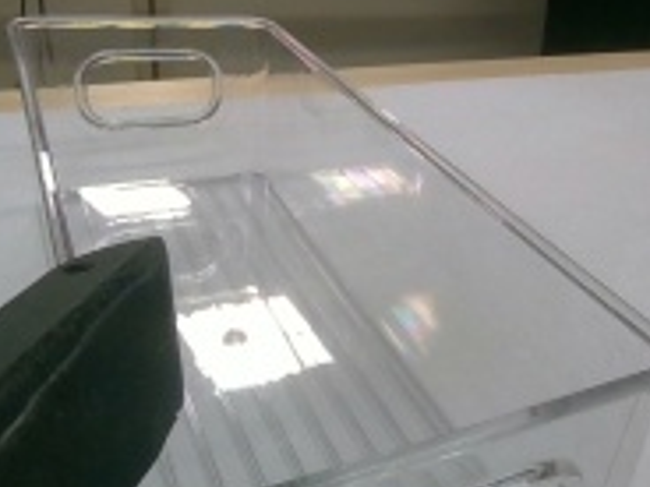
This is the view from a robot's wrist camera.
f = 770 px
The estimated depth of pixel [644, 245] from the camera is 0.326 m.
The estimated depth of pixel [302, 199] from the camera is 0.324 m.
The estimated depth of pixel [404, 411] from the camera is 0.231 m.
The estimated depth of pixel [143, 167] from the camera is 0.351 m.
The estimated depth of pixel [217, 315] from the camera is 0.272 m.
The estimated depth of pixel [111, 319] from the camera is 0.081 m.
